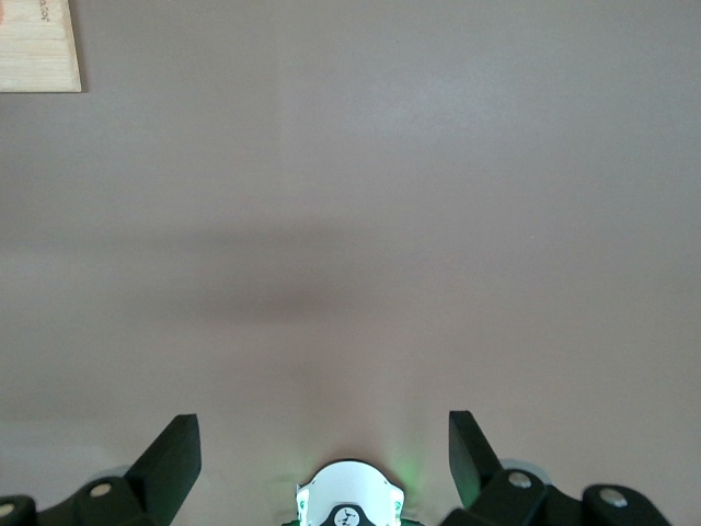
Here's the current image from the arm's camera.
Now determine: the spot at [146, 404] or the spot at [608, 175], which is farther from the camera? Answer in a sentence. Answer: Measured from the camera, the farther of the spot at [146, 404] and the spot at [608, 175] is the spot at [146, 404].
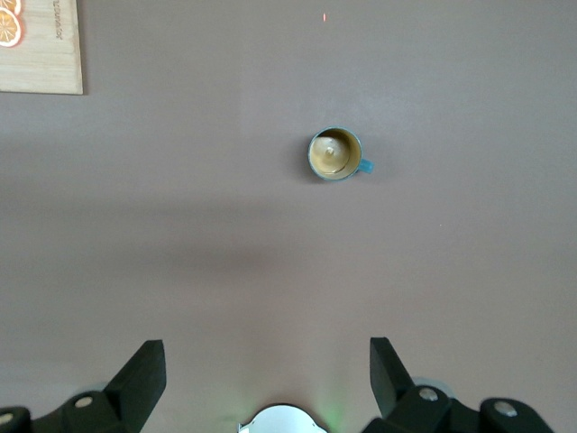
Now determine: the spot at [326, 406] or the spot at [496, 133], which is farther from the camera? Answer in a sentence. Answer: Measured from the camera, the farther of the spot at [326, 406] and the spot at [496, 133] is the spot at [326, 406].
